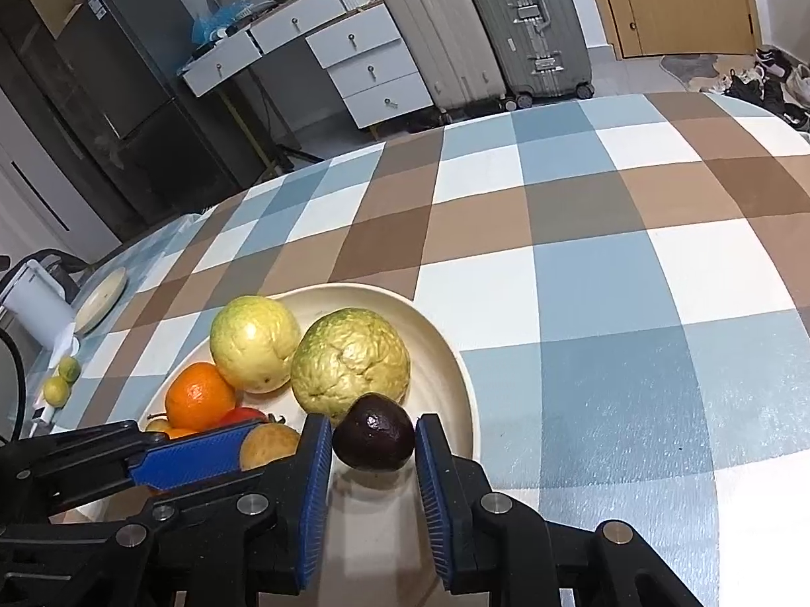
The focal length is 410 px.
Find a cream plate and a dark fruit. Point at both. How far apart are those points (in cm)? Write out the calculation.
Cream plate: pixel (376, 576), depth ~ 12.5 cm
Dark fruit: pixel (376, 433), depth ~ 12.2 cm
Offset in the image plane ~ 5.6 cm
Depth offset = 12.5 - 12.2 = 0.3 cm
Total distance = sqrt(offset in the image plane**2 + depth offset**2) = sqrt(5.6**2 + 0.3**2) = 5.6 cm
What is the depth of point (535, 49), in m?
1.12
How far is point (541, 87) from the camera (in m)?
1.24
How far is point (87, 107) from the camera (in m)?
1.71
